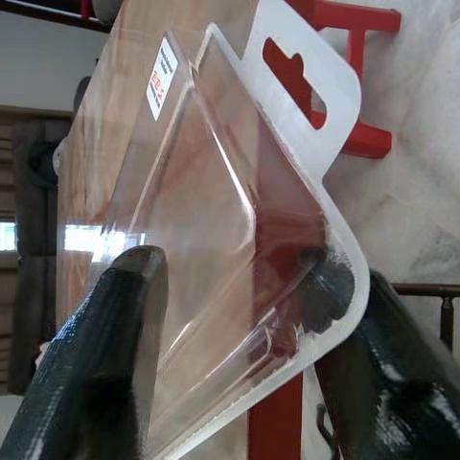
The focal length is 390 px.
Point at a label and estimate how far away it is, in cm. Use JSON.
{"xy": [165, 66], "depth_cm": 16.2}
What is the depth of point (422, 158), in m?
0.846
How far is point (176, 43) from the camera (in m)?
0.156
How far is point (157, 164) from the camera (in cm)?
17.3
